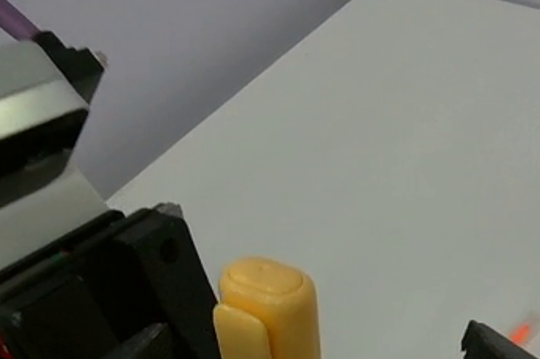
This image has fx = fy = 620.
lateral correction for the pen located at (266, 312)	left
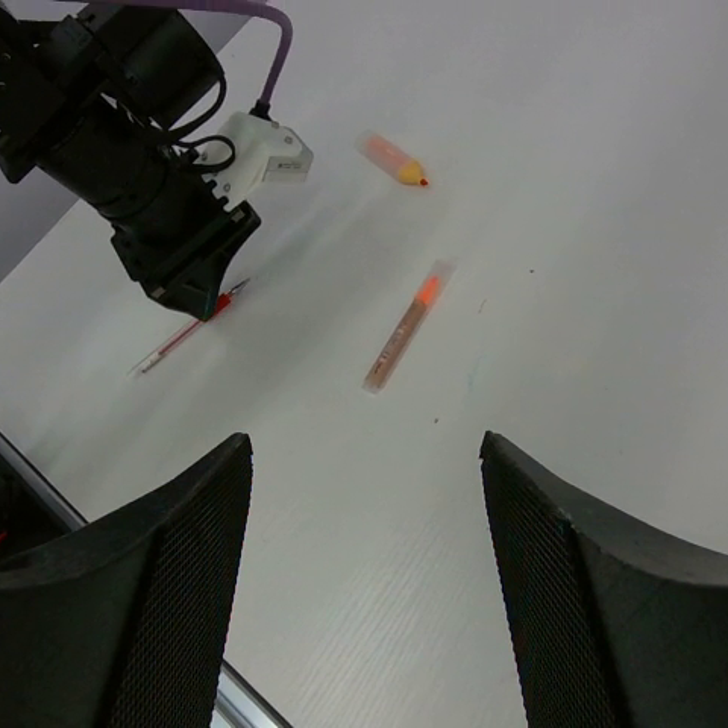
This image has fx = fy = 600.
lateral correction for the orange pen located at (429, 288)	right
